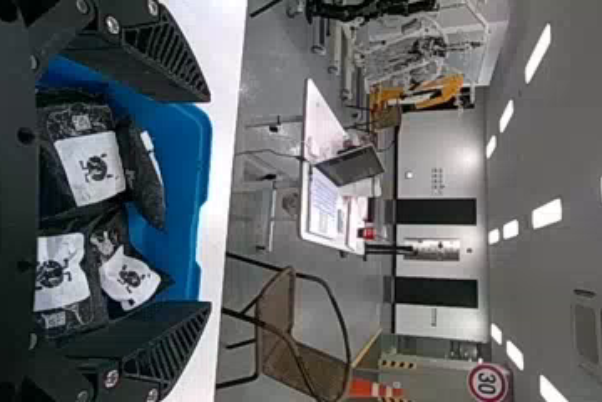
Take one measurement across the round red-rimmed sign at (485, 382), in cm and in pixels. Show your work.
Physical span ≈ 44.2 cm
Edges: (469, 382), (507, 382)
Span in pixels = 507 - 469 = 38 px
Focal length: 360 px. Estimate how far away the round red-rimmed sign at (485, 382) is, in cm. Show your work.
Distance from the camera = focal length · physical span / span in pixels = 360 · 44.2 / 38 = 418.7 cm
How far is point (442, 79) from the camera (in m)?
6.08
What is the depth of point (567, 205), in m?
4.34
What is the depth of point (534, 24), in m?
5.64
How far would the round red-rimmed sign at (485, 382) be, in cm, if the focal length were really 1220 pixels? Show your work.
Distance from the camera = focal length · physical span / span in pixels = 1220 · 44.2 / 38 = 1419.1 cm
